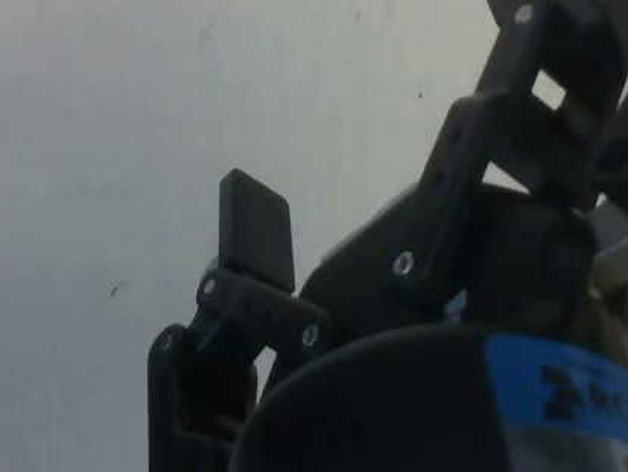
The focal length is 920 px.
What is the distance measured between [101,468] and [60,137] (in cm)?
24.9

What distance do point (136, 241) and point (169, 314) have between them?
0.056m

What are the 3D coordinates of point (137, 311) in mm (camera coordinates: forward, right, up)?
(575, -110, -47)

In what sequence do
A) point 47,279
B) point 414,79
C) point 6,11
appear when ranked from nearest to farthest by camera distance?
point 6,11 < point 414,79 < point 47,279

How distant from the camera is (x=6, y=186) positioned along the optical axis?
20.75 inches

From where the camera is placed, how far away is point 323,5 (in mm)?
484

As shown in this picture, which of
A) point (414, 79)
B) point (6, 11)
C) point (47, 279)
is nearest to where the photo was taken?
point (6, 11)

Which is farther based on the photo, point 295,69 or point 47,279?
point 47,279

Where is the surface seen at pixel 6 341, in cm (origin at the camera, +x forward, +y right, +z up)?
(58.2, -19.6, -6.7)

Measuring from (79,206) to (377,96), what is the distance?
18.4 cm

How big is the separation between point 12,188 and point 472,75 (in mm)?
268

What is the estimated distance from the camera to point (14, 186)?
1.730ft

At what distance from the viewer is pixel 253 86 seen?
0.504 metres

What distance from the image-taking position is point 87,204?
21.09 inches

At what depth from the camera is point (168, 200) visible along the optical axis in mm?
537

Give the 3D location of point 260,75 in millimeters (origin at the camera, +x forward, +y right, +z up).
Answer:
(501, -29, 88)

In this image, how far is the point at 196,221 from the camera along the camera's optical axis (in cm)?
54.5

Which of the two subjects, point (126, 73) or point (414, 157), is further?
point (414, 157)

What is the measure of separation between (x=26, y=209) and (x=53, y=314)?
0.075 m

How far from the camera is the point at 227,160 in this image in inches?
20.70

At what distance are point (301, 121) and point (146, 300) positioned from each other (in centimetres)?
15.3

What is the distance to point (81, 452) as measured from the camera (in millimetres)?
631
